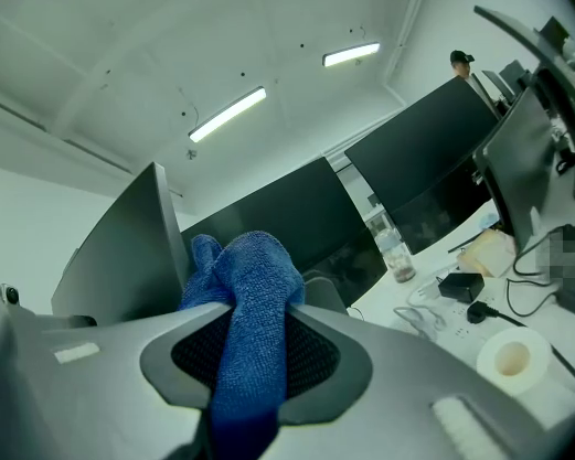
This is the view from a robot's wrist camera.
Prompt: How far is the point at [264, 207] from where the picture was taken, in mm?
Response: 408 millimeters

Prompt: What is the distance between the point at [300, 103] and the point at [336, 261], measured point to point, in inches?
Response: 138.4 inches

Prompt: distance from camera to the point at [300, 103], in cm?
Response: 280.1 centimeters

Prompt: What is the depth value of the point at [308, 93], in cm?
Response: 265.2 centimeters

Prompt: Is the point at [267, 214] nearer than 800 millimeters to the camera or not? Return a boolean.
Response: true

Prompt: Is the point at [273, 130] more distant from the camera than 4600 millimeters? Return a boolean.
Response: false

